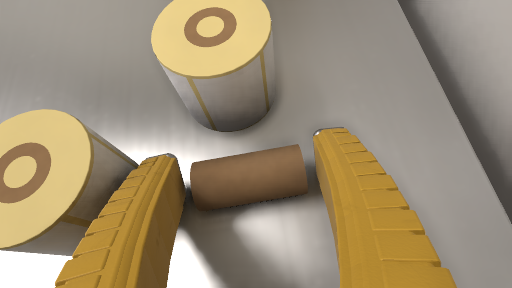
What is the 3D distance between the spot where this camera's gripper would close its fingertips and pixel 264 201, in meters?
0.026

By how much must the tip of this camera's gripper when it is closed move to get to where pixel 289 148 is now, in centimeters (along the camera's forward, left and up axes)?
(-0.7, -2.4, 1.0)

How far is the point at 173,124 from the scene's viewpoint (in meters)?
0.205

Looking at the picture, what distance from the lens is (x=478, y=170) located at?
17.1cm

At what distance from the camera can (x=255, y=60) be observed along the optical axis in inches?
5.79

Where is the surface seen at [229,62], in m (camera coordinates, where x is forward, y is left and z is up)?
(0.144, 0.013, 0.041)

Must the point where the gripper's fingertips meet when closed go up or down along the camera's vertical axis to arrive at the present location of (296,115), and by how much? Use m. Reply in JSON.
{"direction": "up", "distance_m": 0.032}

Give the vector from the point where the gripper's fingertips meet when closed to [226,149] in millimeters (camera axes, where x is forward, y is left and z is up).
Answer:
(25, 15, 9)

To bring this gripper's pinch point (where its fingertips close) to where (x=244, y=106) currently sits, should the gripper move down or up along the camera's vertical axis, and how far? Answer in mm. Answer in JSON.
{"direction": "up", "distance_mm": 35}

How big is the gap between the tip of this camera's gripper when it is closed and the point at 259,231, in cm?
3.9

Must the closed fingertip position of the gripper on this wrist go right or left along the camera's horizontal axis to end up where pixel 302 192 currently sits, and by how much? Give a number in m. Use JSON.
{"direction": "right", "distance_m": 0.031}

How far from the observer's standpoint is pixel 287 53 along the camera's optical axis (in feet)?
0.726

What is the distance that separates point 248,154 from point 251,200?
0.084 ft

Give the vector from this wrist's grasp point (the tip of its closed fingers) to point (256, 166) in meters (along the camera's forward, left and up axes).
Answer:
(-0.013, -0.005, 0.000)

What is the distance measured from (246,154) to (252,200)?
0.026m

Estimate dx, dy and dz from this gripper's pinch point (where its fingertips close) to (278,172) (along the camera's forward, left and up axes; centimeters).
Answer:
(-1.5, -1.7, -0.3)

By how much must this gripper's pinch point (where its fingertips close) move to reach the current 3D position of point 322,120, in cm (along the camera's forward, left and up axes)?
(2.7, -5.0, 2.9)

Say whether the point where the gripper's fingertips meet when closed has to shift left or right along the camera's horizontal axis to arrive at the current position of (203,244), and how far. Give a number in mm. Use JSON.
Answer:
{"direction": "left", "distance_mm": 26}

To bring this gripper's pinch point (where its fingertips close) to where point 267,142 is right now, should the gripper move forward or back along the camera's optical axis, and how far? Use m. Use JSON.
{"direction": "forward", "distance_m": 0.024}

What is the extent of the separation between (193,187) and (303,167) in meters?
0.060
